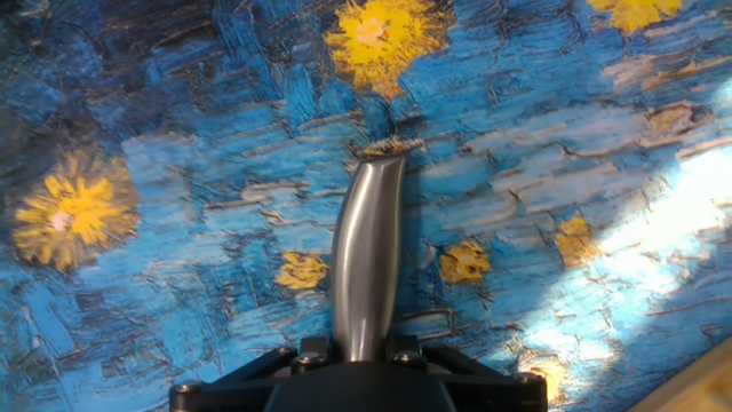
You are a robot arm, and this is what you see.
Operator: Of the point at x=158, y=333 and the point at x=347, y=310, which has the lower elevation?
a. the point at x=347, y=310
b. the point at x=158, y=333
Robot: b
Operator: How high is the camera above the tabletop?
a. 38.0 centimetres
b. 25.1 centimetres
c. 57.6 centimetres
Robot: b
